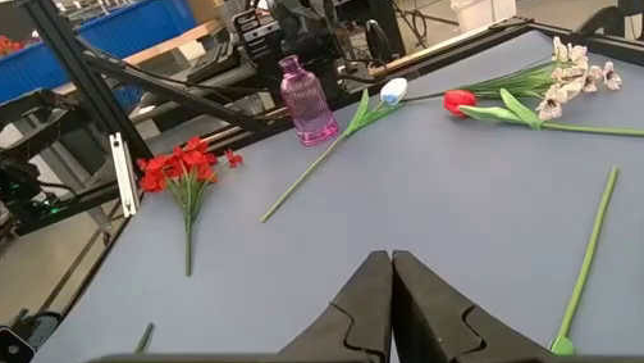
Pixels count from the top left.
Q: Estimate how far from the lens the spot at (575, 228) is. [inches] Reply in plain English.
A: The spot at (575, 228) appears at a camera distance of 11.6 inches.
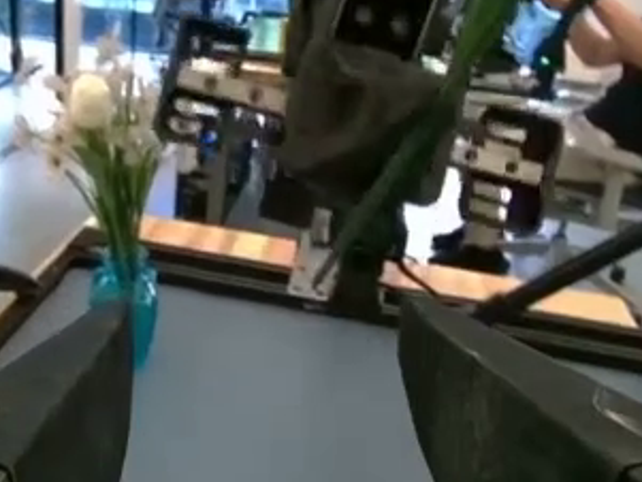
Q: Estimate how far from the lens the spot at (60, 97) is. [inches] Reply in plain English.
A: The spot at (60, 97) appears at a camera distance of 21.4 inches.
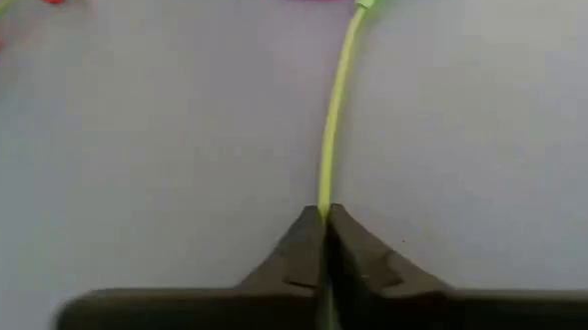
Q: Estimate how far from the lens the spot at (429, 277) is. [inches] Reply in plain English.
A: The spot at (429, 277) appears at a camera distance of 2.4 inches.
